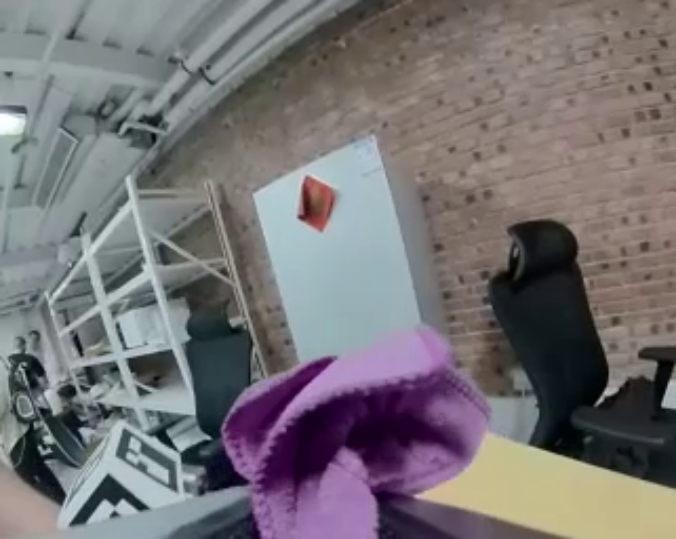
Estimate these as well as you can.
Q1. Is the point at (401, 232) more in the foreground than the point at (72, 173)? True or false?
A1. True

Q2. how far the point at (535, 205) from the point at (508, 457)
Give it in feet. A rough figure will do. Don't use digits.
A2. Four feet

Q3. What depth would a depth sensor at the camera report for the point at (100, 95) in feet? A rough figure will do. Don't use digits.
A3. Six feet

